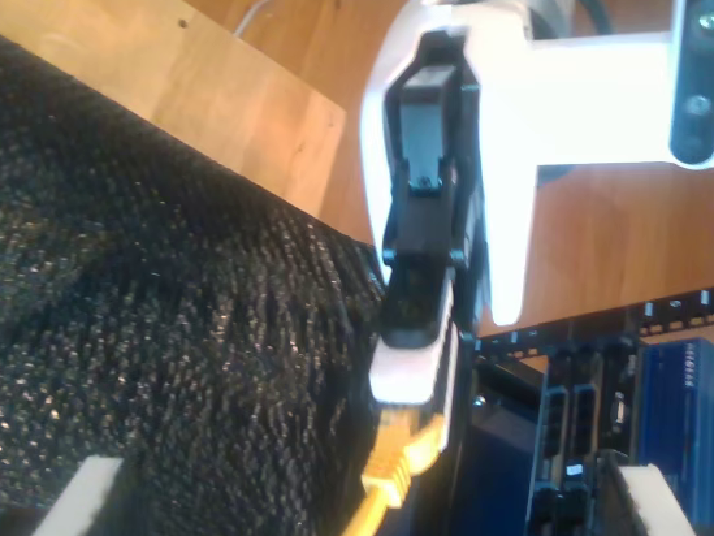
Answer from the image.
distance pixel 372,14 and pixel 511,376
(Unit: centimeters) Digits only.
147.9
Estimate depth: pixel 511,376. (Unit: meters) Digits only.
0.744
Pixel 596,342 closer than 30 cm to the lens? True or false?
False
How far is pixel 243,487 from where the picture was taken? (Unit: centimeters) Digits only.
55.9
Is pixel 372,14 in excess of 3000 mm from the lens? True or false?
False
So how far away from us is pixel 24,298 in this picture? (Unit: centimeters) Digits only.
49.1
